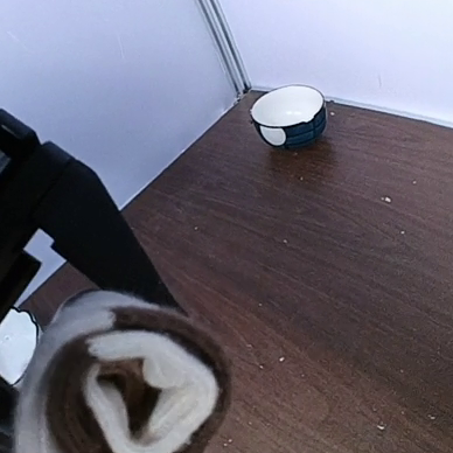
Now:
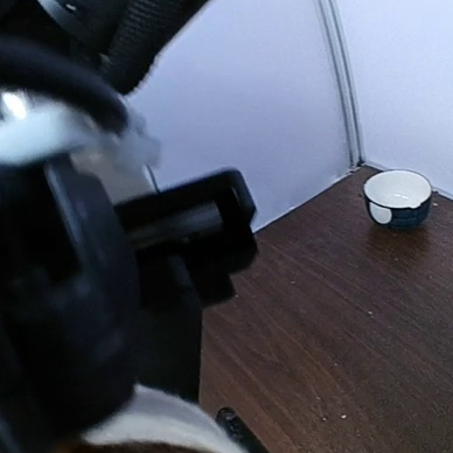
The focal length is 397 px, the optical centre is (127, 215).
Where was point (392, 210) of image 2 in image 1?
[285, 129]
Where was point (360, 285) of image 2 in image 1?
[268, 214]
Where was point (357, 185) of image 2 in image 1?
[246, 112]
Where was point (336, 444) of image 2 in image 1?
[281, 390]
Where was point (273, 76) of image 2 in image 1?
[132, 21]
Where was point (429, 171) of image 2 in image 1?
[318, 81]
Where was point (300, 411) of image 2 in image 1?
[233, 364]
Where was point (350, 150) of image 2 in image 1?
[233, 78]
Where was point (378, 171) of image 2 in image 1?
[264, 92]
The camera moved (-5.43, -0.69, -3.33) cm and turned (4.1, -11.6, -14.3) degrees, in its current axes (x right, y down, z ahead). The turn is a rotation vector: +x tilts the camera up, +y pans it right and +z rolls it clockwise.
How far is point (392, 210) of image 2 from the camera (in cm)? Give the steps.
In image 1: (285, 129)
Lens distortion: too large to triangulate
Depth: about 48.4 cm
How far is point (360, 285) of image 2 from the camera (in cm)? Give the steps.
In image 1: (268, 214)
Lens distortion: too large to triangulate
Depth: about 47.7 cm
